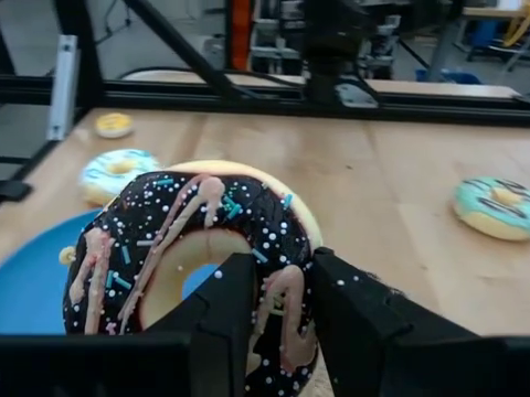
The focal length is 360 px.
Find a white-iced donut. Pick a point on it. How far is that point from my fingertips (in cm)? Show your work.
Where the fingertips would meet: at (282, 263), depth: about 10.9 cm
White-iced donut: at (113, 170), depth: about 37.5 cm
Ahead = object depth - fingertip depth = 37.5 - 10.9 = 26.6 cm
Right of the fingertips: about -15.1 cm
Down from the fingertips: about -5.2 cm
Distance = sqrt(ahead^2 + right^2 + down^2) = sqrt(26.6^2 + (-15.1)^2 + (-5.2)^2) = 31.0 cm
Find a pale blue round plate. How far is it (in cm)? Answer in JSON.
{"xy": [17, 302], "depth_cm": 25.1}
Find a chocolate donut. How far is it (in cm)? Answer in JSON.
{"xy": [201, 211], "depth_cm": 9.9}
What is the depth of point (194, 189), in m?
0.10
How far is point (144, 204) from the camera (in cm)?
10.2
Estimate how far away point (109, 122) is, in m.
0.49
